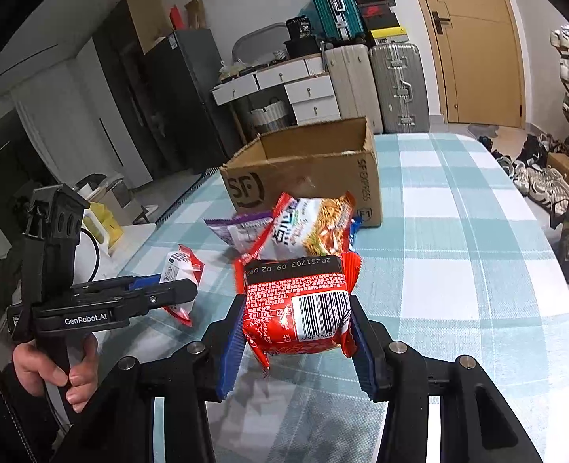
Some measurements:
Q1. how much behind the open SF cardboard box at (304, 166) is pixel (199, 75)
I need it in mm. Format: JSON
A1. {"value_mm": 1648}

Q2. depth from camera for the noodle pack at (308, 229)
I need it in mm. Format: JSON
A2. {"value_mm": 249}

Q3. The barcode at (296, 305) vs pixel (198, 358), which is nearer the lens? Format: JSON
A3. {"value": "pixel (198, 358)"}

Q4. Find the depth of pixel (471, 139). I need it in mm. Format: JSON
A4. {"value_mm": 447}

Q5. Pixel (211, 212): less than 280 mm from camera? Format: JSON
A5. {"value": false}

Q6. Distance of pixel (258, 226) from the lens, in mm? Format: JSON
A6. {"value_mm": 299}

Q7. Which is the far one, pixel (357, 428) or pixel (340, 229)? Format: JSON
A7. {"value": "pixel (340, 229)"}

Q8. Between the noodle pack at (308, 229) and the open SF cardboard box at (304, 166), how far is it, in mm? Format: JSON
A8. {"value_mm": 90}

